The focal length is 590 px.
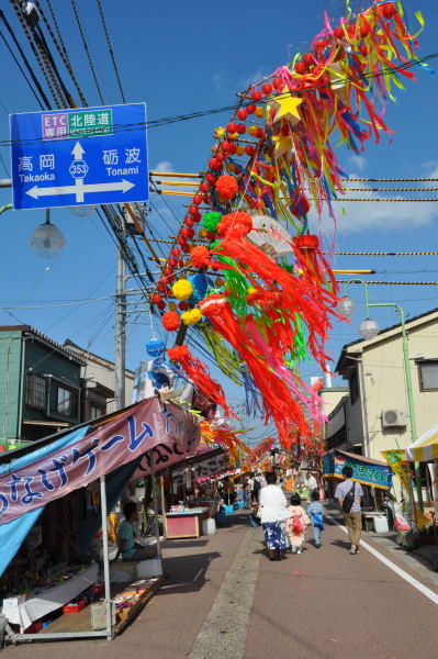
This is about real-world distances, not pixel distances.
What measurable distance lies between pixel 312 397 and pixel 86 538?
497 centimetres

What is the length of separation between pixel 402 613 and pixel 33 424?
55.9 ft

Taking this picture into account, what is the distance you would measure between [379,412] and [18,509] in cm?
2097

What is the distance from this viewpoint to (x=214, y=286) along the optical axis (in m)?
9.50

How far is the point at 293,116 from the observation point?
7.42 metres

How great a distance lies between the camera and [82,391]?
92.8ft

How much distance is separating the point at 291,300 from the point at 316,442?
4210 cm

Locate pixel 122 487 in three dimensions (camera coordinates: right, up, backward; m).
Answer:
(-1.60, -2.60, -9.74)

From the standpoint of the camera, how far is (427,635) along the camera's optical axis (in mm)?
6238

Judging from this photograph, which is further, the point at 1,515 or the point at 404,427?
the point at 404,427

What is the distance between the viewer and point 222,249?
25.0ft

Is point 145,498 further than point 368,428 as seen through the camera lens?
No

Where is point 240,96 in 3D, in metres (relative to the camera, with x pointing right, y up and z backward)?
(0.29, 3.13, -7.91)

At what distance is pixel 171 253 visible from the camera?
32.5ft

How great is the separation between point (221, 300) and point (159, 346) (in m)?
2.46

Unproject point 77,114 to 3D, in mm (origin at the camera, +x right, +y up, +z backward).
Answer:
(-1844, 2794, -7676)

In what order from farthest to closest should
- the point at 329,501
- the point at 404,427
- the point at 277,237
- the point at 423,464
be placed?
the point at 329,501 > the point at 404,427 > the point at 423,464 > the point at 277,237

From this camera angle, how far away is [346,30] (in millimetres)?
7031

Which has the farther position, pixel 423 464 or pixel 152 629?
pixel 423 464

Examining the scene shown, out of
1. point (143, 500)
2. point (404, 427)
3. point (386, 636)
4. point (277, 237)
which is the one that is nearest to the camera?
point (386, 636)

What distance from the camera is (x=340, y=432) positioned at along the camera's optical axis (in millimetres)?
37094

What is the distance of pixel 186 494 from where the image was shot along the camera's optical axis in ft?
87.7

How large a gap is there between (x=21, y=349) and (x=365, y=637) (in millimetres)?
17620
